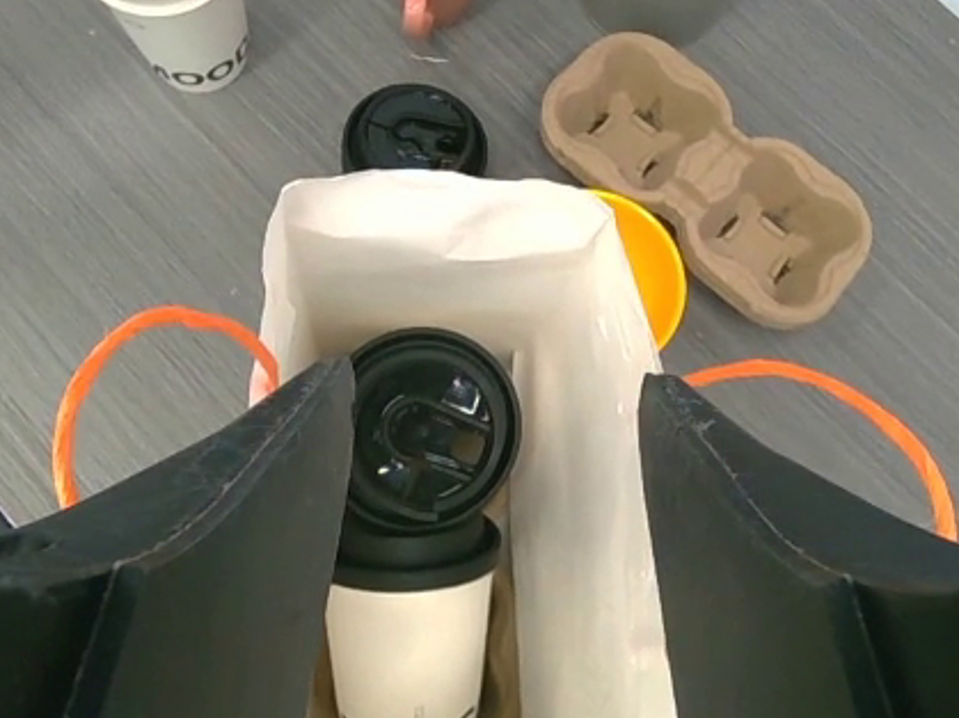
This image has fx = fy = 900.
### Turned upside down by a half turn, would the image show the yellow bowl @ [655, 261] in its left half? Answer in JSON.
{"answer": "yes"}

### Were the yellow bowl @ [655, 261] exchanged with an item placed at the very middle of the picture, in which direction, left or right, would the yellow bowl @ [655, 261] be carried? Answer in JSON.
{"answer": "left"}

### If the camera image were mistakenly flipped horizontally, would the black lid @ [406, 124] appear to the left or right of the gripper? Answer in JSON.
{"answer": "right"}

